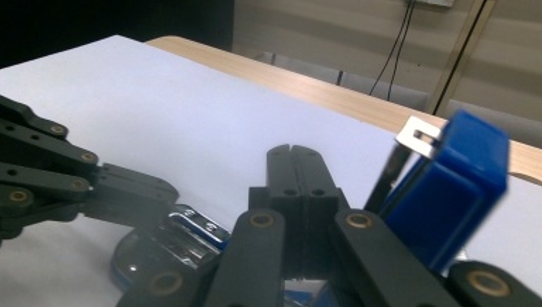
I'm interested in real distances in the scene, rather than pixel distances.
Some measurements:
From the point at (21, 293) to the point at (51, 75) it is 11 inches.
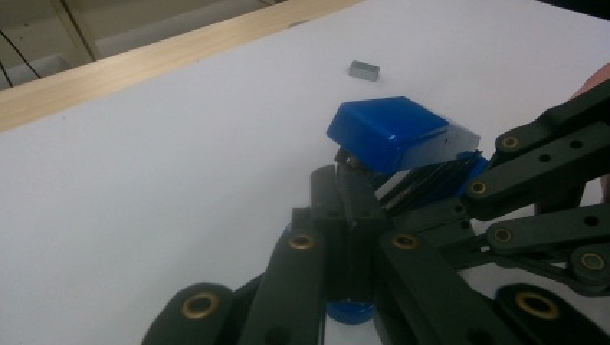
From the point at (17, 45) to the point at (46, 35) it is 3 inches.
